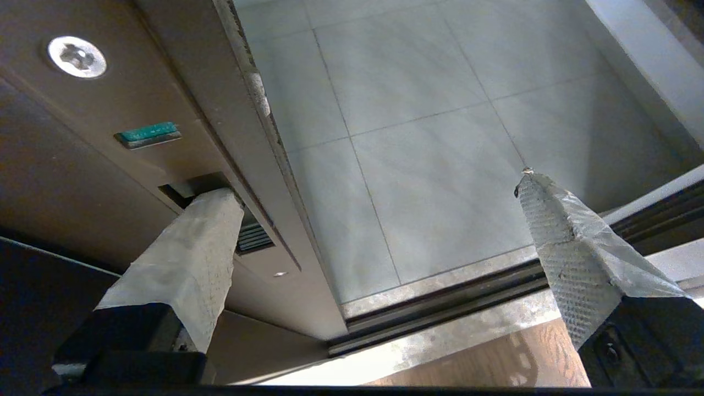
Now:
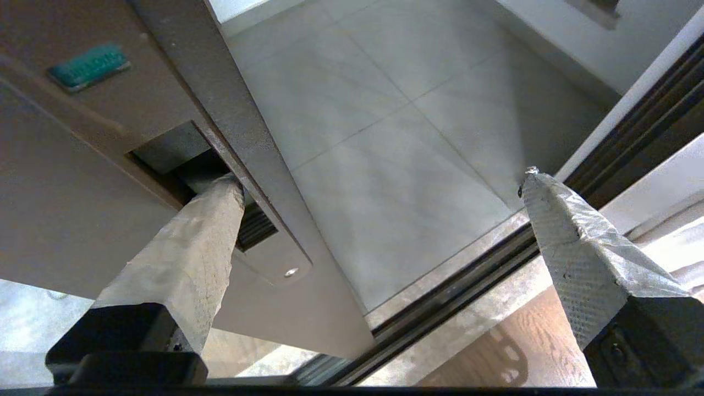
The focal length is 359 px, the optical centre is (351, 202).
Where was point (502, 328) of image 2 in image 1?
[522, 335]
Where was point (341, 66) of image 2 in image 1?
[430, 48]
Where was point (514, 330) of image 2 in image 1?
[533, 341]
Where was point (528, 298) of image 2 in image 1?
[556, 316]
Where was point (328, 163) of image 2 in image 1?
[396, 138]
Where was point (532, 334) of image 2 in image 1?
[550, 349]
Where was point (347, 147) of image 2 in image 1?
[418, 127]
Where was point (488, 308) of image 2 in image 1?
[516, 314]
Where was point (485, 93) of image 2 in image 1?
[565, 110]
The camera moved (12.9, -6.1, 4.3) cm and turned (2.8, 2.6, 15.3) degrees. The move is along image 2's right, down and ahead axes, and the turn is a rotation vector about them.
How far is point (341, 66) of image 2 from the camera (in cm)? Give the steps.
Match in image 1: (430, 48)
Lens distortion: small
With the camera's turn undone = (430, 48) rotated by (-2.8, -2.6, -15.3) degrees = (372, 56)
Disparity in x = 372 - 341 = 31 px
Pixels from centre = 372 - 351 = 21 px
Depth = (focal length * move right - pixels from centre * move ahead) / disparity = (359 * 12.9 - 21 * 4.3) / 31 = (4631.1 - 90.3) / 31 = 4540.8 / 31 = 146.5 cm
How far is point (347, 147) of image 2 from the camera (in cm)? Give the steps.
Match in image 1: (418, 127)
Lens distortion: small
With the camera's turn undone = (418, 127) rotated by (-2.8, -2.6, -15.3) degrees = (381, 133)
Disparity in x = 381 - 347 = 34 px
Pixels from centre = 381 - 351 = 30 px
Depth = (focal length * move right - pixels from centre * move ahead) / disparity = (359 * 12.9 - 30 * 4.3) / 34 = (4631.1 - 129) / 34 = 4502.1 / 34 = 132.4 cm
